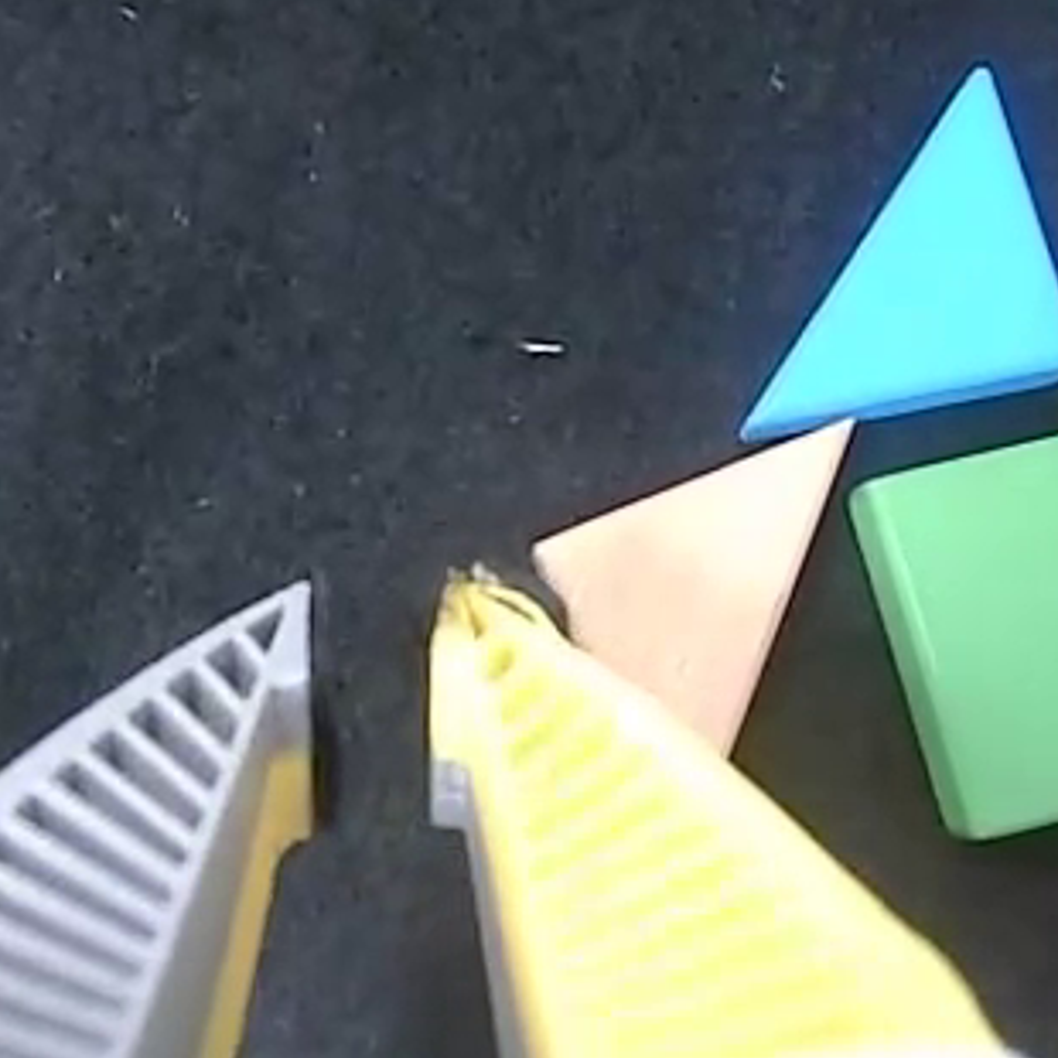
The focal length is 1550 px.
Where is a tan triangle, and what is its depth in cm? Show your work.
Location: (691, 581)
Endpoints: (599, 519), (791, 591)
Size in pixels = sqrt((791 - 599)**2 + (591 - 519)**2) = 205 px
Physical size ~ 1.9 cm
Depth = focal length * physical size / size in pixels = 1550 * 1.9 / 205 = 14.4 cm
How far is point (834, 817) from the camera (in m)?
0.148
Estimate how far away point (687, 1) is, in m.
0.169
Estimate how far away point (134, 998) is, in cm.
8.9
